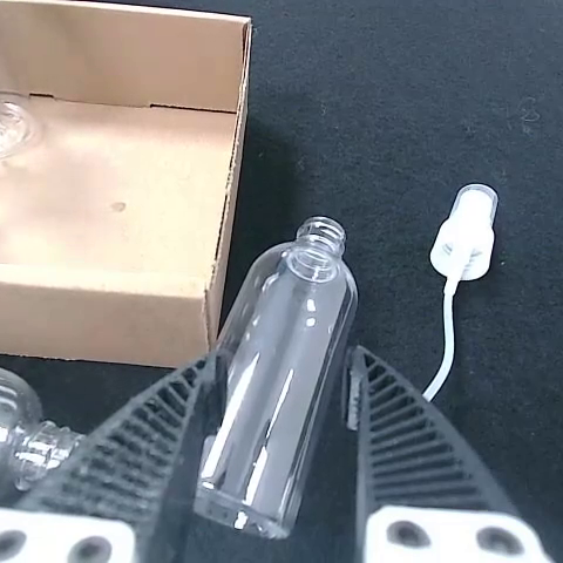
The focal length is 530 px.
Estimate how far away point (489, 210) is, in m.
0.23
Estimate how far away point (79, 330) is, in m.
0.17
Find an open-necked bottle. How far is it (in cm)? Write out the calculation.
Position in the image: (284, 352)
Endpoints: (228, 526), (321, 217)
Span in pixels = sqrt((321 - 228)**2 + (526 - 217)**2) = 323 px
Physical span ~ 11.0 cm
Depth = focal length * physical span / span in pixels = 530 * 11.0 / 323 = 18.0 cm
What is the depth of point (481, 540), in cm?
7.7
